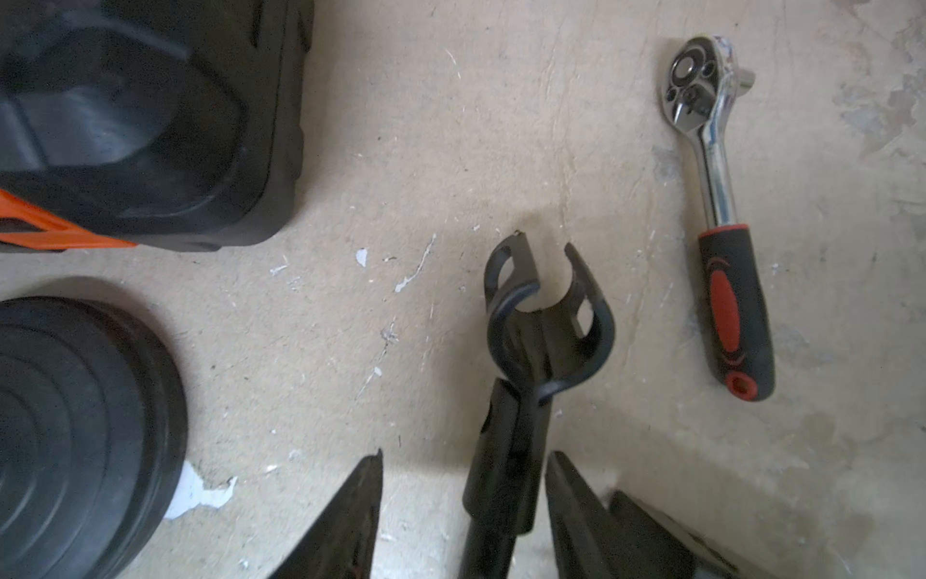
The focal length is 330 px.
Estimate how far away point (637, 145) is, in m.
0.161
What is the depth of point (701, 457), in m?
0.136
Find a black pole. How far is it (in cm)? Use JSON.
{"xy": [501, 481], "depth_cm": 10.1}
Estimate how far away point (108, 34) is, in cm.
7.4
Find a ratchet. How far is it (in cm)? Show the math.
Pixel: (721, 201)
Endpoints: (704, 36), (728, 390)
Apparent size = √((728 − 704)² + (390 − 36)²) = 355 px
Actual size ≈ 14.6 cm
Depth = focal length × actual size / apparent size = 330 × 14.6 / 355 = 13.6 cm
